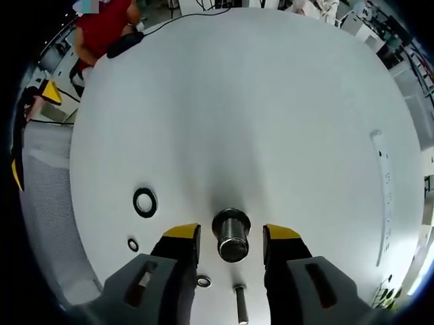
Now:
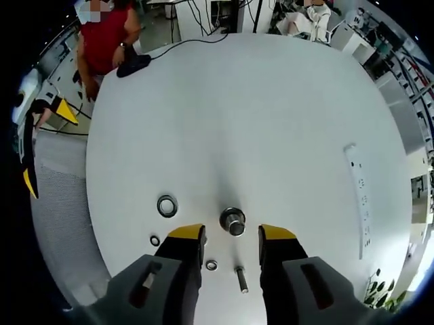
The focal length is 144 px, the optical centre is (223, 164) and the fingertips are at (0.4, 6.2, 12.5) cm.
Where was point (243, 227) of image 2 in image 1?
[242, 249]
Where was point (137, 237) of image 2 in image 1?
[116, 239]
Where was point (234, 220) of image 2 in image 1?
[230, 237]
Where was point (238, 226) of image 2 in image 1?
[235, 247]
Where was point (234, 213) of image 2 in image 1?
[233, 217]
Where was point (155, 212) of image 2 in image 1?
[133, 211]
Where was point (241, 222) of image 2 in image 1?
[241, 238]
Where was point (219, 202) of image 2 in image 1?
[215, 200]
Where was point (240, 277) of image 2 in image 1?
[239, 301]
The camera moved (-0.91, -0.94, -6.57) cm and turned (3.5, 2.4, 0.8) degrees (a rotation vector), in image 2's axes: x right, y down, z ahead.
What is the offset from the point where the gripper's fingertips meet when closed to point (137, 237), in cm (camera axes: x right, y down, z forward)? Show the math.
In image 1: (116, 239)
Lens distortion: too large to triangulate
Depth by eye ~ 19.2 cm
Right of the camera ~ -14.7 cm
Down from the camera ~ 12.5 cm
Offset = (right, down, depth) - fingertips = (-14.7, 12.5, 19.2) - (0.4, 6.2, 12.5) = (-15.1, 6.3, 6.7) cm
Between the fingers? no
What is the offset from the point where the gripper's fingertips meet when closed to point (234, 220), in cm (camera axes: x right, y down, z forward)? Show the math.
In image 1: (230, 237)
Lens distortion: small
Without the rotation = (230, 237) rotated by (-3.5, -2.4, -0.8) degrees = (225, 248)
Parallax in y = 248 - 220 = 28 px
Pixels from centre = 248 - 164 = 84 px
Depth = (focal length * move down - pixels from centre * move ahead) / parallax = (144 * (-0.94) - 84 * (-6.57)) / 28 = (-135.36 - (-551.88)) / 28 = 416.52 / 28 = 14.9 cm
Right of the camera ~ 1.2 cm
Down from the camera ~ 6.1 cm
Offset = (right, down, depth) - fingertips = (1.2, 6.1, 14.9) - (0.4, 6.2, 12.5) = (0.8, -0.1, 2.4) cm
Between the fingers? no
